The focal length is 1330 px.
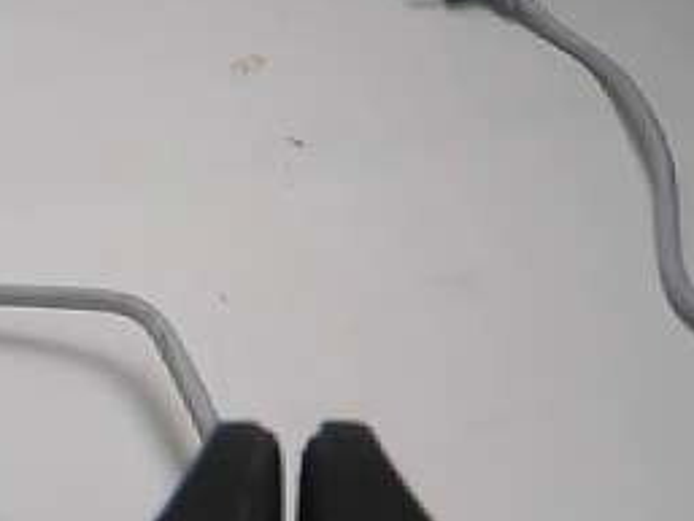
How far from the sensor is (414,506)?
0.101 metres

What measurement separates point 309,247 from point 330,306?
0.110 ft

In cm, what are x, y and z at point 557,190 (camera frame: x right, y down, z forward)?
(7.6, -2.6, 48.6)

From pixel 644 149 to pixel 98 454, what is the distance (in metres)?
0.242

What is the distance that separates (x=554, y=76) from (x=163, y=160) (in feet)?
0.550

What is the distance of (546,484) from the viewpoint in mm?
370

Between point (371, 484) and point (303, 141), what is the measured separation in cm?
41.7

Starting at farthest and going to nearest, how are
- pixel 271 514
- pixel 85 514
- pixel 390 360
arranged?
pixel 390 360
pixel 85 514
pixel 271 514

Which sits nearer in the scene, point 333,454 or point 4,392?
point 333,454

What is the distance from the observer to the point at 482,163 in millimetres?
500

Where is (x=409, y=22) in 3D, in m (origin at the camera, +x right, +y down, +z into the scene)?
(0.028, -0.107, 0.597)

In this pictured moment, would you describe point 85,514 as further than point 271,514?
Yes

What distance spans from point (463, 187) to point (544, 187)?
0.095ft

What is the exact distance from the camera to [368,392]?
1.312 feet

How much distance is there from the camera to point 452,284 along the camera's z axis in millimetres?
442

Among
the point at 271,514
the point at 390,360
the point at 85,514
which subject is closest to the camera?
the point at 271,514

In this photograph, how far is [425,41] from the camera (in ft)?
1.909

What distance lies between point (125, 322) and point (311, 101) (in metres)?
0.154

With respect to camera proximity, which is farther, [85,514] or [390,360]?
[390,360]

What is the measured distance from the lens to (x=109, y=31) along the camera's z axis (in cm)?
59.9

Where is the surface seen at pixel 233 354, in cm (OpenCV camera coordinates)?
(-3.6, 3.0, 41.5)

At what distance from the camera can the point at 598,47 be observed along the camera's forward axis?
22.47 inches

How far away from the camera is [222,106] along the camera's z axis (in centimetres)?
54.0
